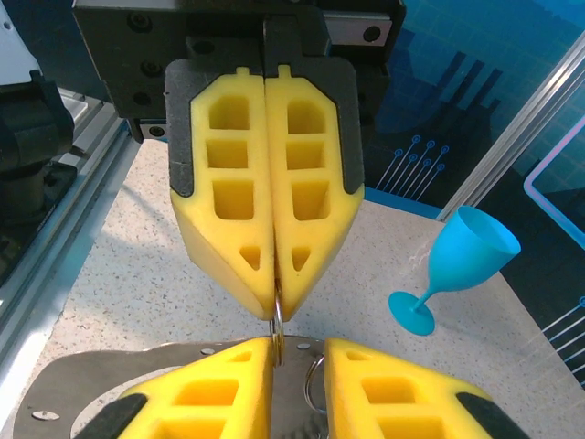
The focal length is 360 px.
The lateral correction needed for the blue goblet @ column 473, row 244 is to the right.
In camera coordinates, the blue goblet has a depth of 39 cm.
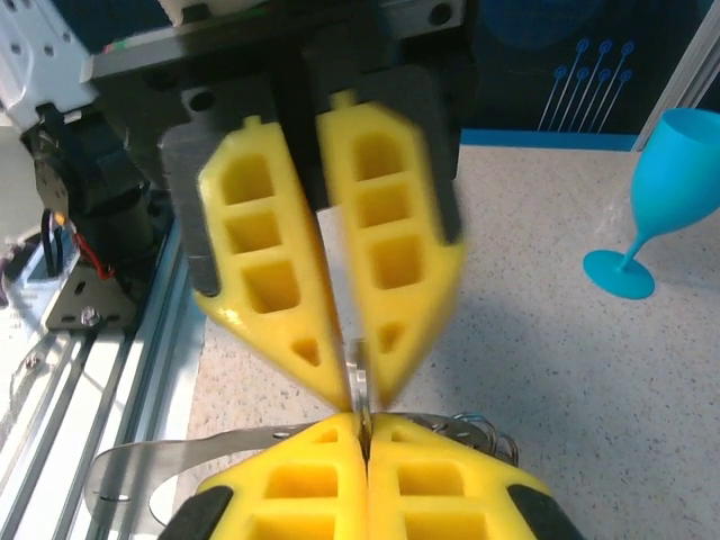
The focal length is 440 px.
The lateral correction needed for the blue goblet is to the right.
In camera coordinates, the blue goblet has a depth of 36 cm.
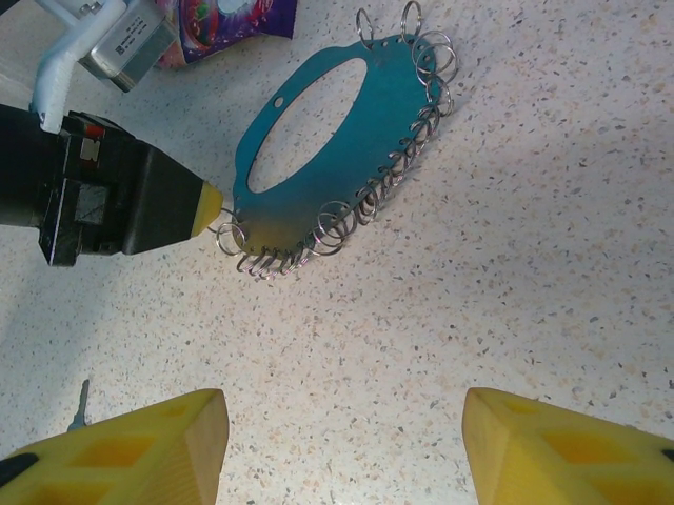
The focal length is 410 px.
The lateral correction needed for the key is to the left.
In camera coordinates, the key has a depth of 33 cm.
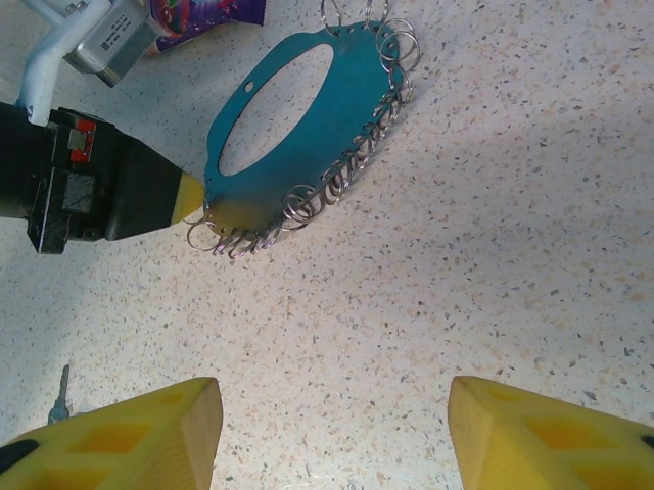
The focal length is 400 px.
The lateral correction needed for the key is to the left.
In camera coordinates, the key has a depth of 32 cm.
